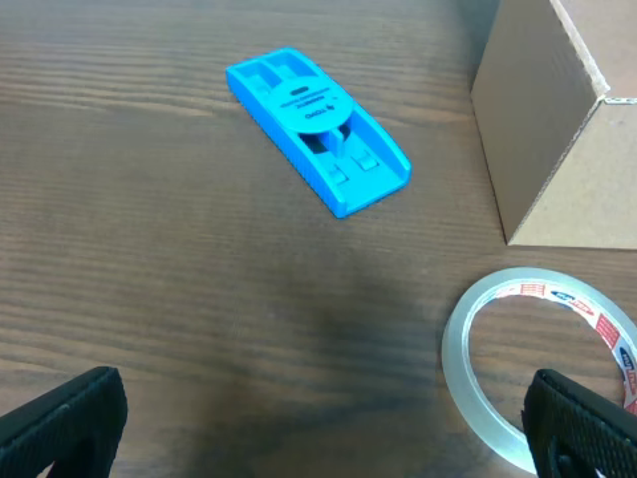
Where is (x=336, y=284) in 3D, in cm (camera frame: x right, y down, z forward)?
(0.9, 2.4, 22.3)

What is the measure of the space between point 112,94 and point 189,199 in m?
0.123

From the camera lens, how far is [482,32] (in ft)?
1.183

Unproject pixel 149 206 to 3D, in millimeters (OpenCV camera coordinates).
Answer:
(-99, -19, 253)

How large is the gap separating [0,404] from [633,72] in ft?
1.358

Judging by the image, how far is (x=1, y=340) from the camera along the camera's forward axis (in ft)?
0.674

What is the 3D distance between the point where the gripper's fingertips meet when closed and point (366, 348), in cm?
11.3

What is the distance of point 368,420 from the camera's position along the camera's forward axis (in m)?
0.186

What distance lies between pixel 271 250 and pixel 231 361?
0.209ft

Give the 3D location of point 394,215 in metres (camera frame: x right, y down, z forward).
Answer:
(0.044, -0.013, 0.249)

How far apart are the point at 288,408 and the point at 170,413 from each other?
51 mm

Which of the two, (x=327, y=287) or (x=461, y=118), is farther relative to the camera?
(x=461, y=118)

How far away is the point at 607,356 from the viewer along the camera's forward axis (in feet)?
0.662

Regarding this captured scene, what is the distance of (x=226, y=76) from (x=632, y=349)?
0.303 metres

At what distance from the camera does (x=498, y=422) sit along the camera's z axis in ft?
0.575

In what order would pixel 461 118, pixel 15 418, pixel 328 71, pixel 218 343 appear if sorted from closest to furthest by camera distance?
pixel 15 418 < pixel 218 343 < pixel 461 118 < pixel 328 71

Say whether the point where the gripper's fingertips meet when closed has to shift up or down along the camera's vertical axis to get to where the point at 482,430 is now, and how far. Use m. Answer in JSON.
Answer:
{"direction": "down", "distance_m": 0.046}

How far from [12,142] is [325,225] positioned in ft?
0.712

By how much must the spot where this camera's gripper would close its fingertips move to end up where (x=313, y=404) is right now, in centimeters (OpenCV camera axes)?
(-0.2, 3.9, 9.4)

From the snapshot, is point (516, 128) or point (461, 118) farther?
point (461, 118)

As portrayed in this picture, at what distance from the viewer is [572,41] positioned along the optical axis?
172 millimetres

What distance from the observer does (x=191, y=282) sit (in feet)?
0.736

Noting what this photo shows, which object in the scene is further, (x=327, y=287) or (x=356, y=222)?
(x=356, y=222)

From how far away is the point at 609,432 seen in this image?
68 mm

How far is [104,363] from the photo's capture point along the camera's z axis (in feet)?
0.655

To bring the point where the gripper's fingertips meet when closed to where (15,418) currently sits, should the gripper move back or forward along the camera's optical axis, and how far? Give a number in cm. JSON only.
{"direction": "back", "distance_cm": 2.6}

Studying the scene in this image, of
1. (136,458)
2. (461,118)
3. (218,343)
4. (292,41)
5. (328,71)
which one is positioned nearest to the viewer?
(136,458)
